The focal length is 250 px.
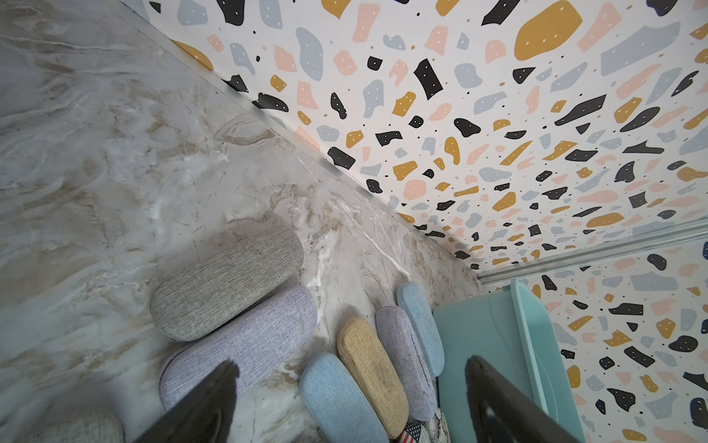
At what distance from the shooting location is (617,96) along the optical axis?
0.347 meters

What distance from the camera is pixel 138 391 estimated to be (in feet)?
0.648

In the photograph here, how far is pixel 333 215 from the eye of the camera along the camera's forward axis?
1.359 feet

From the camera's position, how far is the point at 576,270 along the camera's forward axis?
0.681 m

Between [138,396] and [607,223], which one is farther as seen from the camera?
[607,223]

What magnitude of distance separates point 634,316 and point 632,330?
3.2 centimetres

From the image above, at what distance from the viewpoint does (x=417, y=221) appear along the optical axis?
627 mm

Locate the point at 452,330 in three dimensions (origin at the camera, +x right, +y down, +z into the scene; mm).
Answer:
(200, 183, 484)

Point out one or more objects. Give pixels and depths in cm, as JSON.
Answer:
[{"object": "grey case", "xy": [229, 283], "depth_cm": 23.6}, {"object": "lilac case", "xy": [245, 337], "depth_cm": 23.2}]

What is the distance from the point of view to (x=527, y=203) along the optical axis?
21.32 inches

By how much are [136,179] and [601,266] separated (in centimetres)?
96.5

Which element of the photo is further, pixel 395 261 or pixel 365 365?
pixel 395 261

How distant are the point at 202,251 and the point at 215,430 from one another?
0.706ft

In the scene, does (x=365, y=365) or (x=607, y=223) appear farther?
(x=607, y=223)

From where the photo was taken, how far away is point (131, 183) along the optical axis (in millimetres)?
235

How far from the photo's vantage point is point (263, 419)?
25.1 centimetres

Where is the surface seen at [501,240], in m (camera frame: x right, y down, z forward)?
(0.409, 0.025, 0.669)

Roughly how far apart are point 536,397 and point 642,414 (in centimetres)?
43.5
